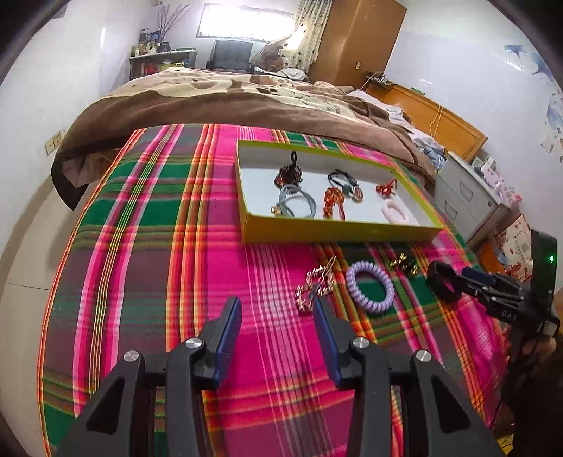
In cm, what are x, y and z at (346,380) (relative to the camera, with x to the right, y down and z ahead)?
(2.4, 4.9, 6.4)

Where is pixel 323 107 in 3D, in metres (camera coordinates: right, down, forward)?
(0.232, -0.724, 0.948)

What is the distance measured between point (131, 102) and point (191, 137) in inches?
19.15

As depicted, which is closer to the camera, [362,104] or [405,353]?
[405,353]

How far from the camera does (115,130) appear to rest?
0.443 m

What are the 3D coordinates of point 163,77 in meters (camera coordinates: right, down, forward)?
(-0.570, -0.833, 0.707)

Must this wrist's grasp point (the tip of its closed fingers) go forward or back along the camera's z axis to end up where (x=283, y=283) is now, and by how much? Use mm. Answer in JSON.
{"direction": "forward", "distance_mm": 41}

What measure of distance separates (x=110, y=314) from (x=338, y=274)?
0.193m

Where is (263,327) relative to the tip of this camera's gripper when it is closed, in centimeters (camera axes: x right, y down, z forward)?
(-1.1, 2.2, 1.3)

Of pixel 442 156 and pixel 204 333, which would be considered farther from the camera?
pixel 442 156

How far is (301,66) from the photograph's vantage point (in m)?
2.046

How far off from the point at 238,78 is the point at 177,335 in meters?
1.417

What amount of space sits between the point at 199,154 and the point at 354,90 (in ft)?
7.497

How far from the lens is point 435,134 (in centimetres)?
115.2

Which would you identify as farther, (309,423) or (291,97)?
(291,97)

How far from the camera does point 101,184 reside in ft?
0.628

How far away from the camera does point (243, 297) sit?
156 mm

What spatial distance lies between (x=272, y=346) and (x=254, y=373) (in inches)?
0.90

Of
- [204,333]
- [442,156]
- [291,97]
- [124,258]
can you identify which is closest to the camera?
[204,333]

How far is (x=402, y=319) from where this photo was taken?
6.80 inches

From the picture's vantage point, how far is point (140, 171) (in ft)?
0.716

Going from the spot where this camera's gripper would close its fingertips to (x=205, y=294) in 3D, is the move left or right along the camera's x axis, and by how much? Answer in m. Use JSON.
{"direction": "left", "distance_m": 0.054}

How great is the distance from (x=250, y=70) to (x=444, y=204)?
7.697 ft

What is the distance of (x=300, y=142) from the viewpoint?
1.215ft

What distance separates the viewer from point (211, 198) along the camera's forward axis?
21.7 centimetres

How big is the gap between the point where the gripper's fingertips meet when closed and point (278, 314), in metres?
0.027

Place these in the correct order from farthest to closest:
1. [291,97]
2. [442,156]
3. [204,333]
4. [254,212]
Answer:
[442,156], [291,97], [254,212], [204,333]
